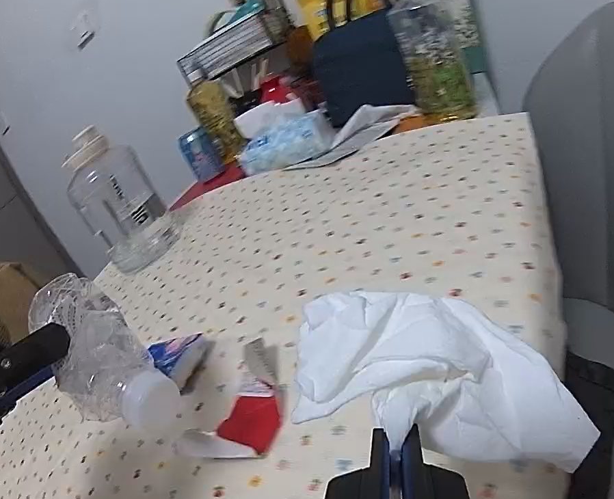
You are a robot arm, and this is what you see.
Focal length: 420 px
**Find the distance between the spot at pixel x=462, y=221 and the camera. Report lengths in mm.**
I'd estimate 339 mm.

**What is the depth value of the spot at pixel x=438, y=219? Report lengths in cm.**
That's 35.7 cm.

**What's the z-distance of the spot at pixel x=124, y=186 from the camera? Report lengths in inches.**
Looks like 22.9 in.

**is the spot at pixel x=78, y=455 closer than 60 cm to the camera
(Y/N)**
Y.

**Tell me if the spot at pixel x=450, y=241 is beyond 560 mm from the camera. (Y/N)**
N.

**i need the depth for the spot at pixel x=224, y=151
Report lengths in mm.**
Estimated at 925 mm.

